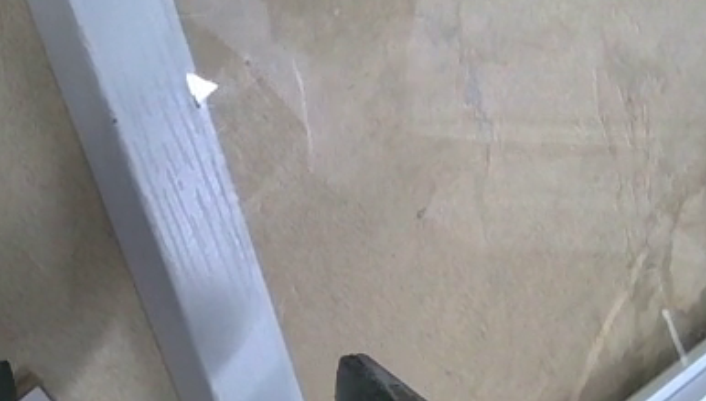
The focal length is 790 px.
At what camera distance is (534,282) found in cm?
26.0

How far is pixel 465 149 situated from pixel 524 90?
28mm

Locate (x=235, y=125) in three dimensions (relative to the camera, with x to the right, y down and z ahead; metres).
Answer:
(-0.029, -0.018, 0.187)

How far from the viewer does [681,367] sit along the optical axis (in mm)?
290

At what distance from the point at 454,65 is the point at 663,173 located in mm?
105

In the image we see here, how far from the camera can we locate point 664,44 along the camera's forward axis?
282 mm

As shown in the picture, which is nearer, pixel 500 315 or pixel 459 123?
pixel 459 123

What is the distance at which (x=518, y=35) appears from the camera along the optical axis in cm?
24.0

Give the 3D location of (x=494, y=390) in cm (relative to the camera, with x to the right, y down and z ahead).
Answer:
(4.3, 6.0, 25.5)

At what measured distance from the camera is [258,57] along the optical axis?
0.189m

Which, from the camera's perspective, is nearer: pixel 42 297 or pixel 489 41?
pixel 42 297

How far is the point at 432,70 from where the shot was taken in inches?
8.76

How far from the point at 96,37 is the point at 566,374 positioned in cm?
20.0

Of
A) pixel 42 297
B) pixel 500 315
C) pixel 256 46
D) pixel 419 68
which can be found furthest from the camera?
pixel 500 315

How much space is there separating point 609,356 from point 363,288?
11.5cm

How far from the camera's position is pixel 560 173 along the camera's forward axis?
0.260 metres

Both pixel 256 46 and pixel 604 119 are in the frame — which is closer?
pixel 256 46

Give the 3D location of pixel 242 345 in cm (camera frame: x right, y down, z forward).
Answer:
(-2.4, 3.1, 16.6)

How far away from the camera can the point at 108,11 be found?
0.139 meters

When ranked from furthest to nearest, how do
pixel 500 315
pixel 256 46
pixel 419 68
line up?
1. pixel 500 315
2. pixel 419 68
3. pixel 256 46

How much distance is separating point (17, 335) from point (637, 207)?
21.1 centimetres

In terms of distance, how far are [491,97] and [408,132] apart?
3.1cm

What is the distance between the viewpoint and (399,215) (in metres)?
0.222
